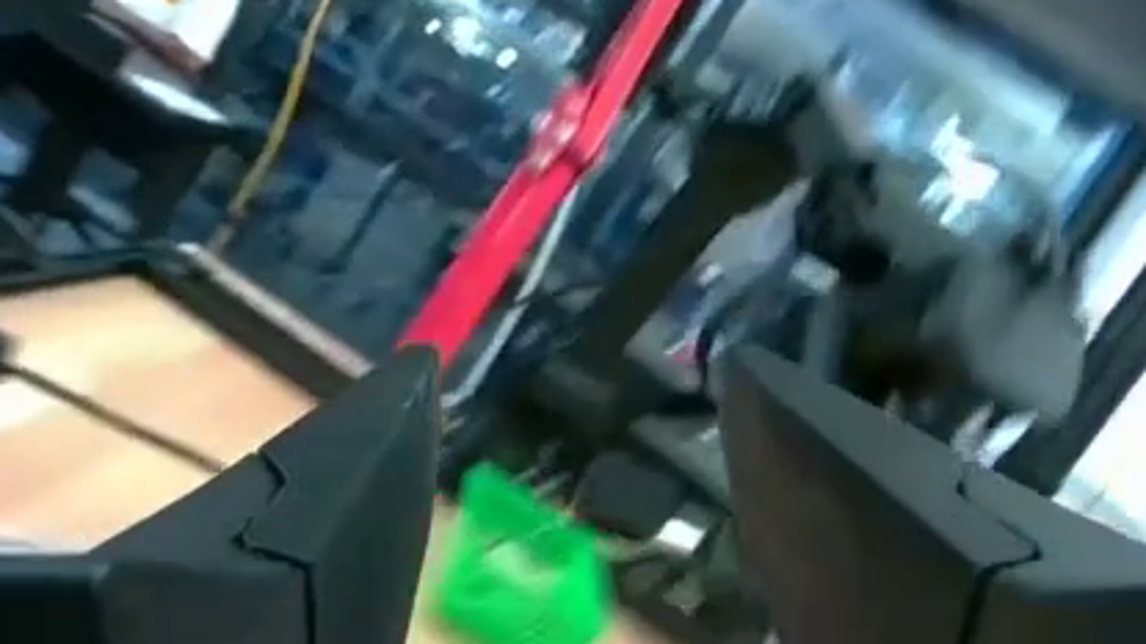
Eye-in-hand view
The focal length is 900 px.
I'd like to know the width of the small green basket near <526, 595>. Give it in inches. Around 4.5 in, I'd say.
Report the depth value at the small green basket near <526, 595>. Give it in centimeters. The depth is 57.3 cm.
